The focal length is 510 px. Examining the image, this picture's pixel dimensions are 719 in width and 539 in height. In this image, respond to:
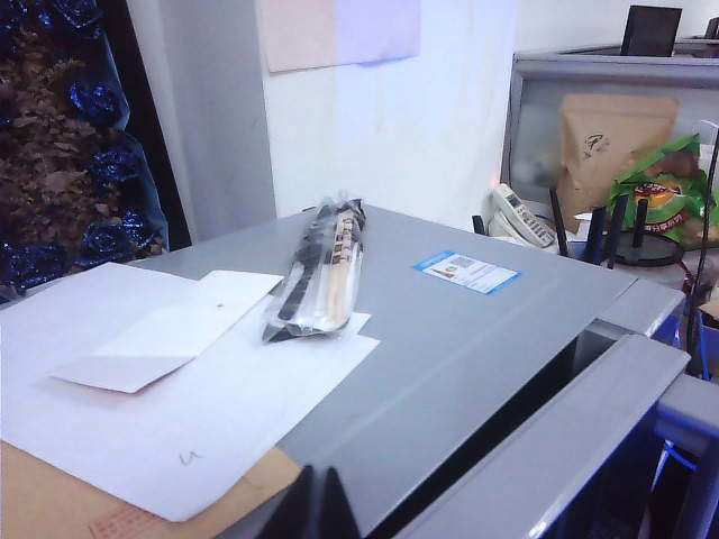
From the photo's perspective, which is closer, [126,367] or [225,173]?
[126,367]

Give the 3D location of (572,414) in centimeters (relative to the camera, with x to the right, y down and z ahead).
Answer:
(7.9, 5.6, 19.9)

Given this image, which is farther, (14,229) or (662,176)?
(662,176)

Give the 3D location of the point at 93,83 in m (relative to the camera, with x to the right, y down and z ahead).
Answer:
(-0.276, -0.188, 0.515)

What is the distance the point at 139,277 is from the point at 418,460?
0.24m

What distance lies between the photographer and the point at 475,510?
16.2 centimetres

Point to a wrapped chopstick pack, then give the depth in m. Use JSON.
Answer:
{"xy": [321, 270], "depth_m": 0.334}

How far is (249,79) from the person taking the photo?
56.9cm

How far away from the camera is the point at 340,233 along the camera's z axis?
38.3 centimetres

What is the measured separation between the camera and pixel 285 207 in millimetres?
632

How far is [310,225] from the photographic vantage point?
412 mm

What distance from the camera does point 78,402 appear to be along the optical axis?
22.7cm

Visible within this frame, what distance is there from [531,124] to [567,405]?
3.531ft

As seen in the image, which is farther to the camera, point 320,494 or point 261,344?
point 261,344

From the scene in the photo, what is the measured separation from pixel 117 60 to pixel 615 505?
0.57 metres

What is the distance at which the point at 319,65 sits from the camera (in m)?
0.61

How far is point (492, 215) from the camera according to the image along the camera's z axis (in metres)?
1.05

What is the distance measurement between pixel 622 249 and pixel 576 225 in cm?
13.2
